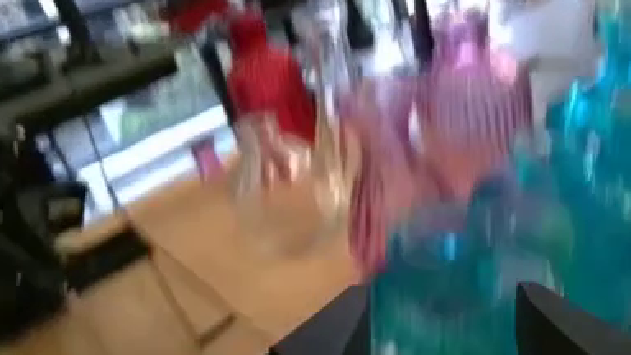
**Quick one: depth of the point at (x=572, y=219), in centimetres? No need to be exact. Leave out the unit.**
17

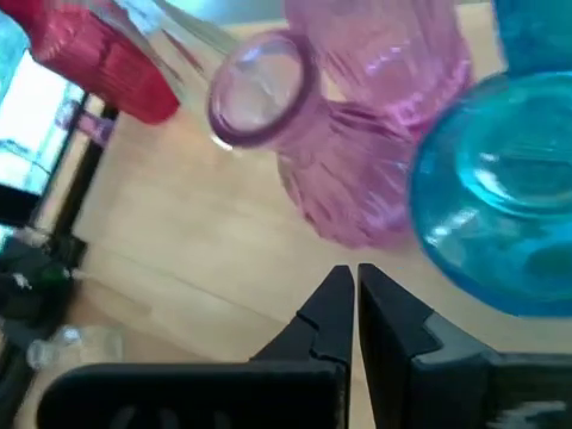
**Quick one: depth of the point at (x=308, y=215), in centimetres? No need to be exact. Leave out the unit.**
16

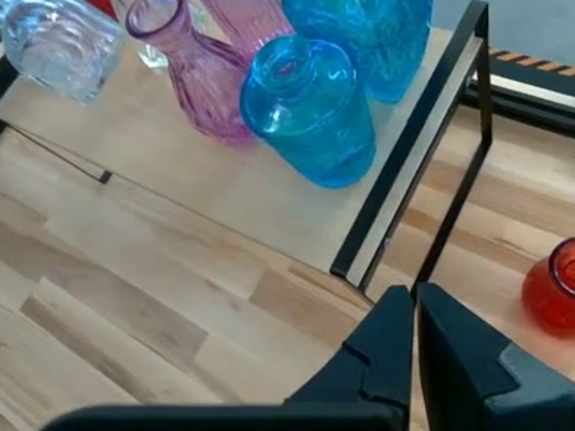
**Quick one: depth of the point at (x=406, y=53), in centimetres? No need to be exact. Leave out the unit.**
29

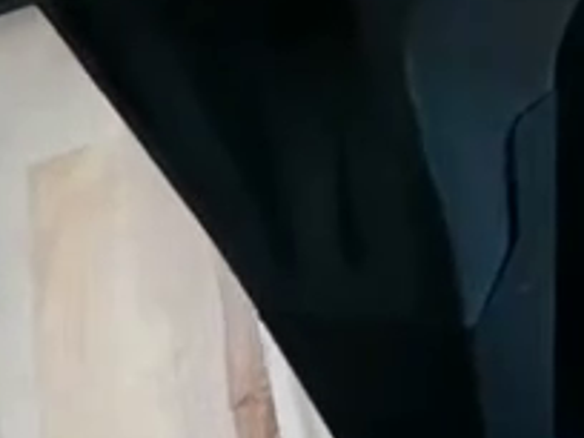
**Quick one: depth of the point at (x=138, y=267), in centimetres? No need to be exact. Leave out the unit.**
38

